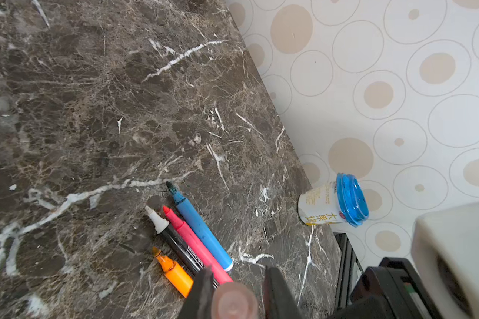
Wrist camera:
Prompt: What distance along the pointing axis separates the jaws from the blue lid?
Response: ~289 mm

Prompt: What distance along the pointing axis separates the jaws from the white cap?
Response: ~121 mm

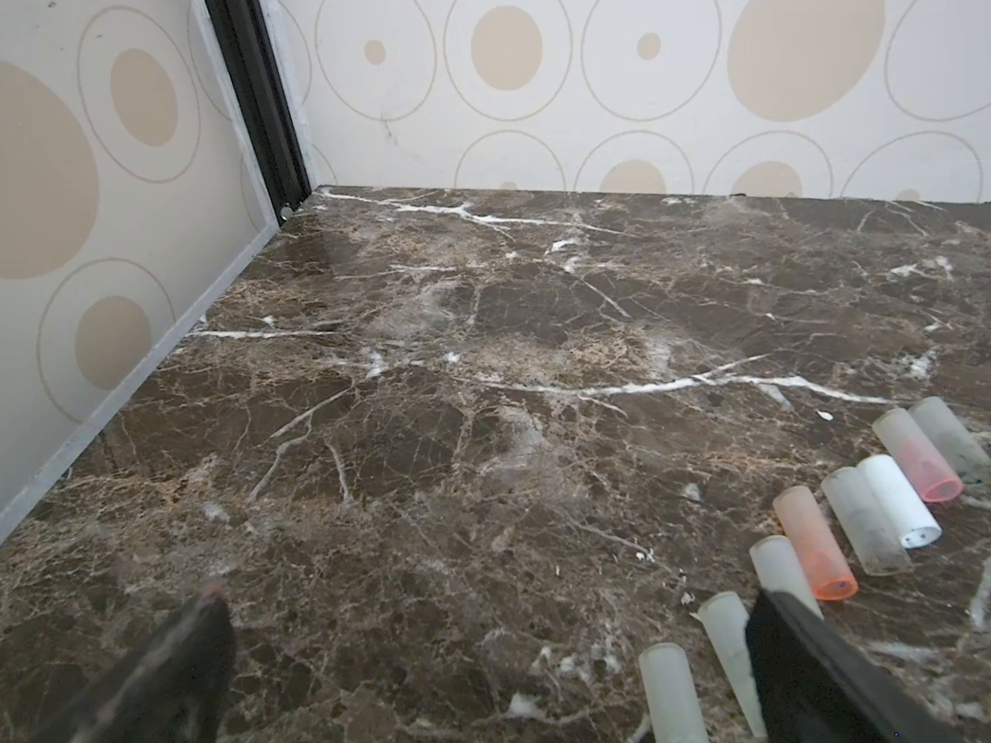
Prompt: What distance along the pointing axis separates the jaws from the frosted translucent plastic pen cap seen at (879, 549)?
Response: ~73 mm

